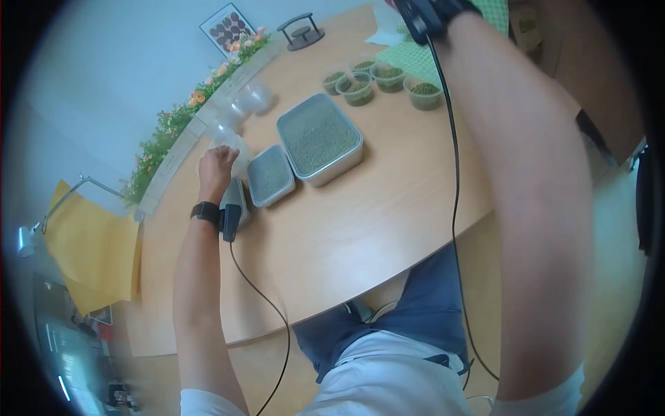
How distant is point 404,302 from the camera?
1.716ft

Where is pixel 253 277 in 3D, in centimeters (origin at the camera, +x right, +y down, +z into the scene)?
(-15.4, 16.0, 41.0)

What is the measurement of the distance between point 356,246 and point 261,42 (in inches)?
36.60

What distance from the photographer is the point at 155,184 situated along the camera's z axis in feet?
2.27

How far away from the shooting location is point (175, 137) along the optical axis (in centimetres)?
67.3

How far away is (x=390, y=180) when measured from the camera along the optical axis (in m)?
0.40

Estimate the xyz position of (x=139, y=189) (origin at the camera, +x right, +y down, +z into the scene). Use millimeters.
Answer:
(-785, -52, 629)

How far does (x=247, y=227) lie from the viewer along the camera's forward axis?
0.47 meters

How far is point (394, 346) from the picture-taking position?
0.35 metres

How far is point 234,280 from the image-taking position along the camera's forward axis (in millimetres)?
412

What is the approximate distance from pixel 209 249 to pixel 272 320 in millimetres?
186

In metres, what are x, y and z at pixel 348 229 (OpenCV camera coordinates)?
(0.039, 0.051, 0.382)

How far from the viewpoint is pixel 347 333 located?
486 mm

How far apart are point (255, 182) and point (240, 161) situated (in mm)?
65

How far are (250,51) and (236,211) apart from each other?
0.75 meters

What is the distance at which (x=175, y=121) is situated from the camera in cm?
64.4
